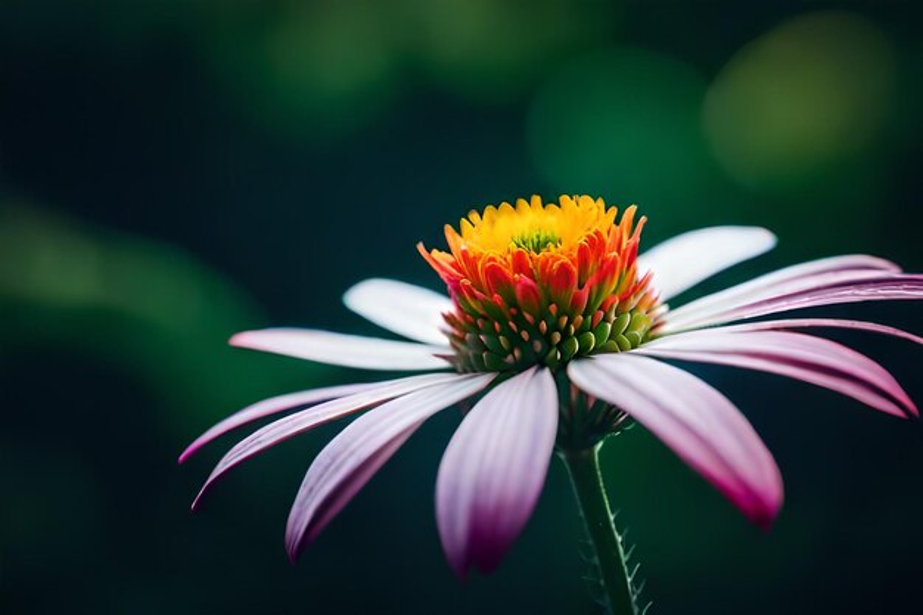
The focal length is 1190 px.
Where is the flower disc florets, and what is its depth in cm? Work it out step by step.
Pixel: (543, 285)
Edges: (451, 294), (649, 276)
Size in the image = √((649 - 451)² + (294 - 276)²) = 199 px
Actual size ≈ 2.7 cm
Distance = focal length × actual size / size in the image = 1190 × 2.7 / 199 = 16.1 cm
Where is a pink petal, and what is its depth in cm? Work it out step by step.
Pixel: (319, 418)
Edges: (192, 503), (454, 373)
Size in the image = √((454 - 192)² + (503 - 373)²) = 292 px
Actual size ≈ 3.7 cm
Distance = focal length × actual size / size in the image = 1190 × 3.7 / 292 = 15.1 cm
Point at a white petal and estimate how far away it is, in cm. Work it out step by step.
Pixel: (792, 363)
Edges: (639, 348), (916, 407)
Size in the image = √((916 - 639)² + (407 - 348)²) = 283 px
Actual size ≈ 3.2 cm
Distance = focal length × actual size / size in the image = 1190 × 3.2 / 283 = 13.5 cm
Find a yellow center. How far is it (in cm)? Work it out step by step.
Pixel: (534, 224)
Edges: (450, 238), (615, 214)
Size in the image = √((615 - 450)² + (238 - 214)²) = 167 px
Actual size ≈ 2.4 cm
Distance = focal length × actual size / size in the image = 1190 × 2.4 / 167 = 17.1 cm
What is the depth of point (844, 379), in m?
0.131
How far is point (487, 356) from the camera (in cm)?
16.2
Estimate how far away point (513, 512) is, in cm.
11.5
